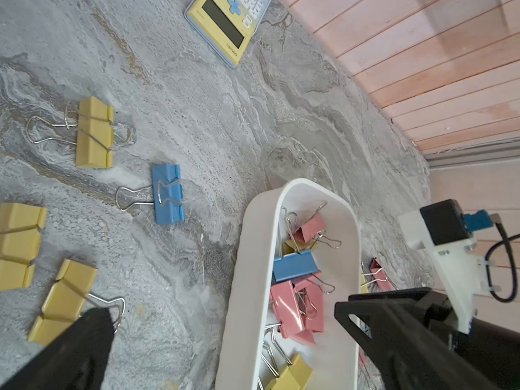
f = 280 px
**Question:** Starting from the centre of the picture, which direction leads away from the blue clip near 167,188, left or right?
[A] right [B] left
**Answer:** [A] right

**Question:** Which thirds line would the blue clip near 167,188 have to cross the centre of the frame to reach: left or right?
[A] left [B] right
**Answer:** [B] right

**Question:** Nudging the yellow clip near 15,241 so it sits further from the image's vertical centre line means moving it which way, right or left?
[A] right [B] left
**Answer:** [B] left

